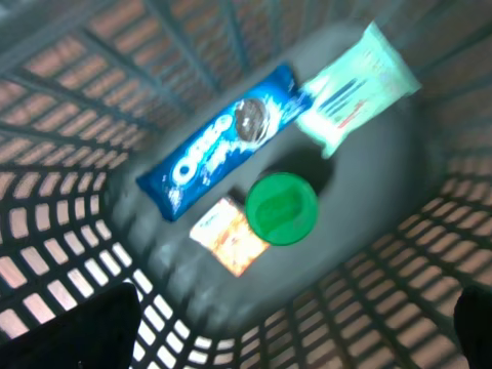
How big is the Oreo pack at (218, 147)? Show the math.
True size ≈ 19.6 cm
Edge pixels: (153, 201), (297, 85)
Size in pixels = √((297 − 153)² + (201 − 85)²) = 185 px
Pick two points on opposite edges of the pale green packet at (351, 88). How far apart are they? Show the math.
True size ≈ 13.2 cm
Edge pixels: (300, 128), (398, 53)
Size in pixels = √((398 − 300)² + (128 − 53)²) = 123 px
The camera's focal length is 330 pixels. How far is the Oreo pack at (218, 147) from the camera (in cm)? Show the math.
Depth = focal length × true size ÷ size in pixels = 330 × 19.6 ÷ 185 = 35.0 cm
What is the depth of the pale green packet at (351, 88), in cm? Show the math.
Depth = focal length × true size ÷ size in pixels = 330 × 13.2 ÷ 123 = 35.4 cm
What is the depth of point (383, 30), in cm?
34.9
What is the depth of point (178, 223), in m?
0.369
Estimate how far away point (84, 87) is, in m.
0.189
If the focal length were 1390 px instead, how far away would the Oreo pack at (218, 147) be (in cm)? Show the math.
Depth = focal length × true size ÷ size in pixels = 1390 × 19.6 ÷ 185 = 147.3 cm
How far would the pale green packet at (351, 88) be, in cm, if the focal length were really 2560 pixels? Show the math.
Depth = focal length × true size ÷ size in pixels = 2560 × 13.2 ÷ 123 = 274.7 cm
